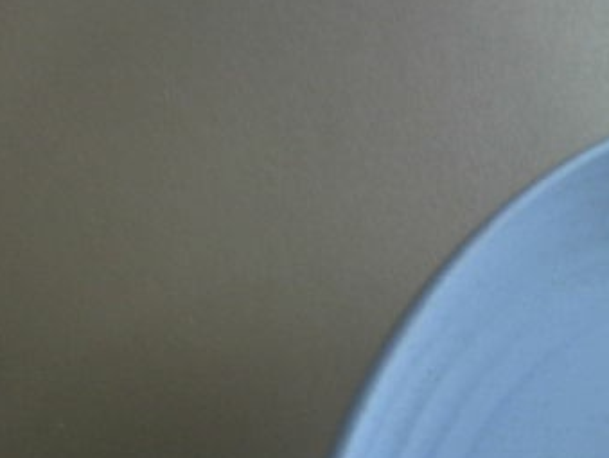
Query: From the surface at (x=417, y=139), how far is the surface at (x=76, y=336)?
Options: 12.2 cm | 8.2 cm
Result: 12.2 cm
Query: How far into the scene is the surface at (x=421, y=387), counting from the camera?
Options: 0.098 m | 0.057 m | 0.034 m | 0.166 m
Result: 0.166 m
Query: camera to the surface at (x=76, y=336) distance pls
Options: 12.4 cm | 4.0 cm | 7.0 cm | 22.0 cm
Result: 22.0 cm
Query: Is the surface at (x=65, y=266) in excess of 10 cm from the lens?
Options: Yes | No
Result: Yes
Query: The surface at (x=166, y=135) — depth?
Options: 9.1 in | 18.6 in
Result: 9.1 in
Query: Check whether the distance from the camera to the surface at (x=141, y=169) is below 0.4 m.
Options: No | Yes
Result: Yes
